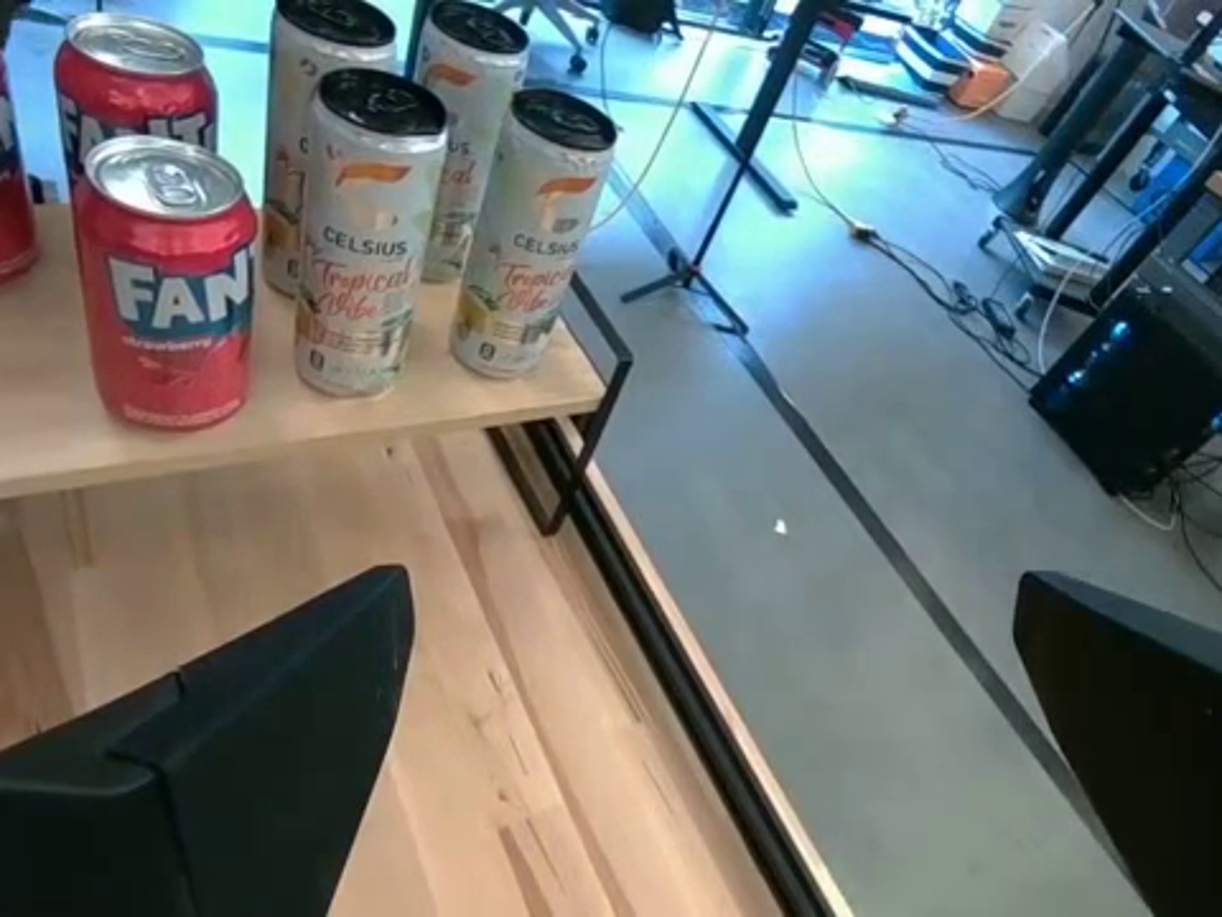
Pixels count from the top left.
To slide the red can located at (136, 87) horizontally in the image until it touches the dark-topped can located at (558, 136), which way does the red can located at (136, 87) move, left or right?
right
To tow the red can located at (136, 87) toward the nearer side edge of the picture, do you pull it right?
no
